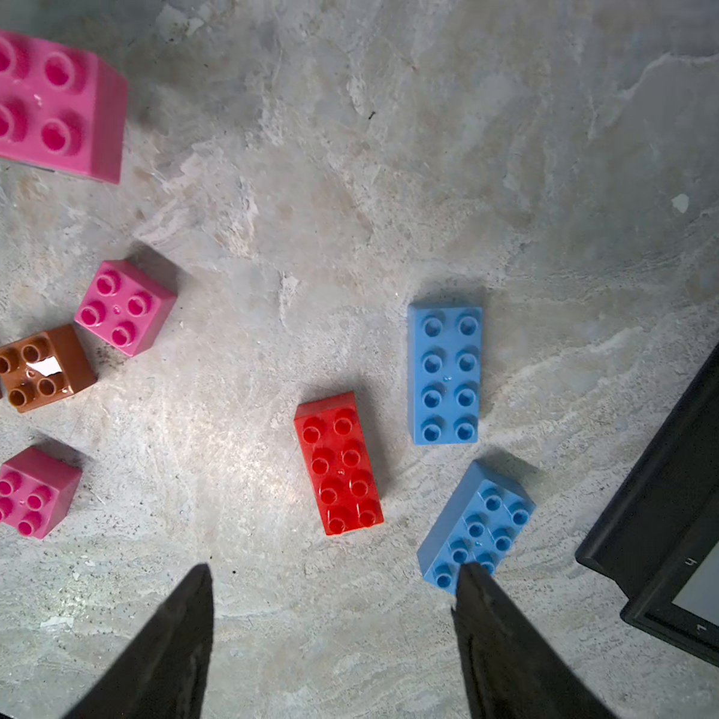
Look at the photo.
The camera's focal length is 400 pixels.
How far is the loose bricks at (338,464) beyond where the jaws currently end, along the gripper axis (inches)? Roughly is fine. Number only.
4
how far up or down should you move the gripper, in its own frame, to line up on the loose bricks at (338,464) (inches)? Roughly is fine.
2 down
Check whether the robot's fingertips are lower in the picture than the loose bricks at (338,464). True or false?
true
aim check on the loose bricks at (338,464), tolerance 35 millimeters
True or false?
false
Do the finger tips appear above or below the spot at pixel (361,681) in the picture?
above
